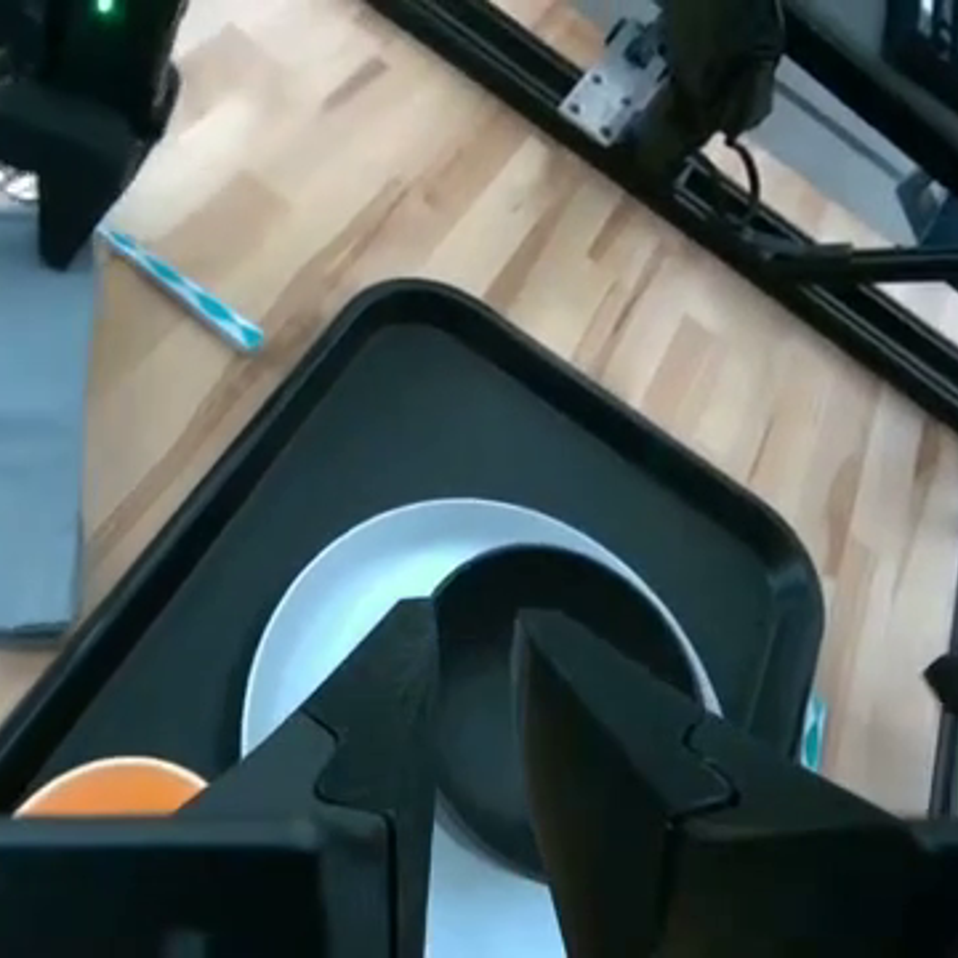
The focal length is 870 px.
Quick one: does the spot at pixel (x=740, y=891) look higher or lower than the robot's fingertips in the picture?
Lower
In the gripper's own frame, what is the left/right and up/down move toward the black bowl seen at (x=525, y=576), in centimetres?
Right by 5.1cm, then down by 13.1cm
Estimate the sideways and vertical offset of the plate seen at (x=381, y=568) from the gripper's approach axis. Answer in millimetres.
Left by 20mm, then down by 142mm
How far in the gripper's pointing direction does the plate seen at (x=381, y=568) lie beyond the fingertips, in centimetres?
32.2cm
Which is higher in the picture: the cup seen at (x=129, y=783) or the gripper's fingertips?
The gripper's fingertips
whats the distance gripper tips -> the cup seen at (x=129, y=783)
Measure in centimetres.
23.4cm
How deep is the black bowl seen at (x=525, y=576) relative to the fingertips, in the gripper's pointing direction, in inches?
11.4in
